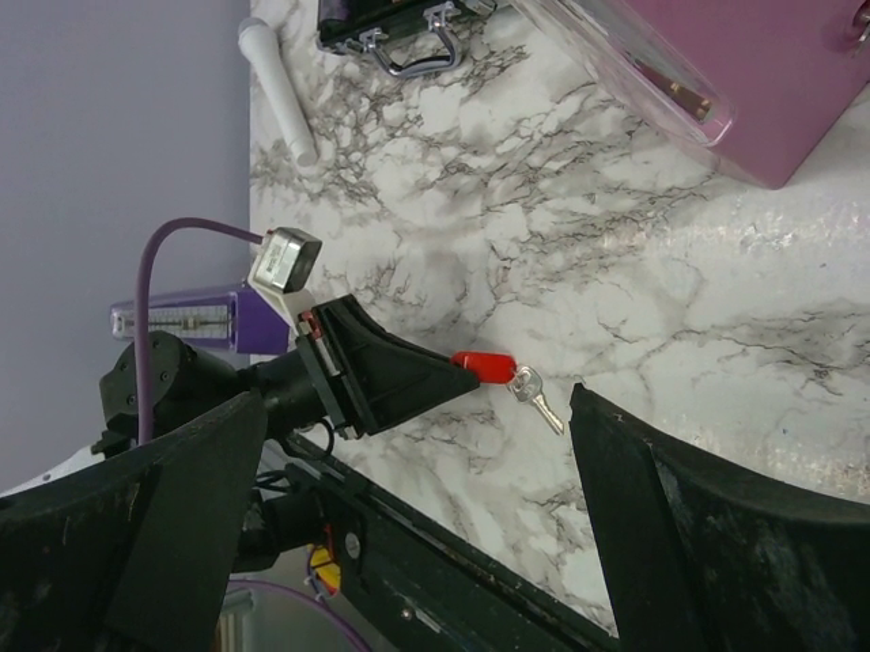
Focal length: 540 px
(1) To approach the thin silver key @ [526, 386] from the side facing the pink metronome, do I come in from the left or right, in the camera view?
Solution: right
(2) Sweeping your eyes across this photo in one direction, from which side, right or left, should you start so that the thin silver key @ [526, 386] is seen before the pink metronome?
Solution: left
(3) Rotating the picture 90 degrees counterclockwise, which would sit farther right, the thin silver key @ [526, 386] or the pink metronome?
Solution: the thin silver key
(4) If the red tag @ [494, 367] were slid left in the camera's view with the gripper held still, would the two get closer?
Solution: yes
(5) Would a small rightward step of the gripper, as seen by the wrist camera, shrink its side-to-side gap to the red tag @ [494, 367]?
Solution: yes
